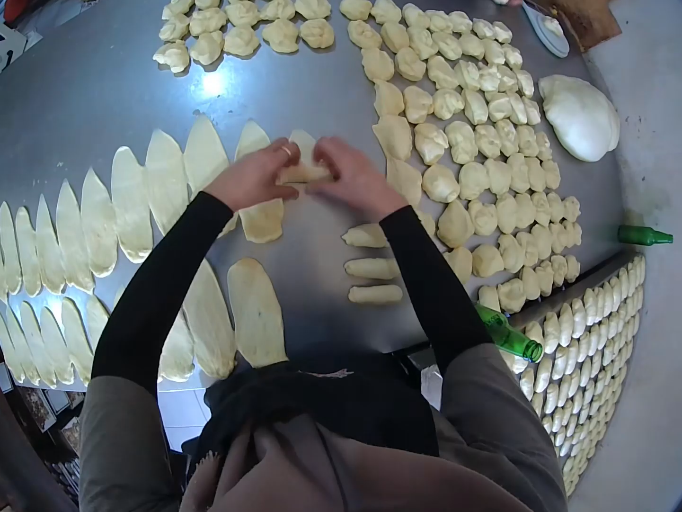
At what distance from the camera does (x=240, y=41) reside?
0.356 metres

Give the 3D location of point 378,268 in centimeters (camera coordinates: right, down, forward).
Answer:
(5.9, 1.9, 45.2)

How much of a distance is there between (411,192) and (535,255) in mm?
304

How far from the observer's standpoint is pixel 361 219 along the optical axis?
50.1 cm

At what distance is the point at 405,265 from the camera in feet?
1.208

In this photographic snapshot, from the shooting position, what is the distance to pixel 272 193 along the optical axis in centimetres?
36.6

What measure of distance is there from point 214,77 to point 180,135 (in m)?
0.115

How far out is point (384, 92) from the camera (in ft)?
1.384

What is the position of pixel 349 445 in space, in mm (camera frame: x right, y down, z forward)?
(8, 120, 157)

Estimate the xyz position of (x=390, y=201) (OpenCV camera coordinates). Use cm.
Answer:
(6.5, -7.0, 37.1)

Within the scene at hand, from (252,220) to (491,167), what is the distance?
0.429 metres

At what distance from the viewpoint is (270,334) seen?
439 millimetres

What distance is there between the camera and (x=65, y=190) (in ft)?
1.102

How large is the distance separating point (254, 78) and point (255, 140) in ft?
0.381

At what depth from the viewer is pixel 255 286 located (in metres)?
0.430

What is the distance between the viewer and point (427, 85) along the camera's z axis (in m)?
0.453

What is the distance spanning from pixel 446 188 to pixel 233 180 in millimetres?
329

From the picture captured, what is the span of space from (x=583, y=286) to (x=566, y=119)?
417 millimetres
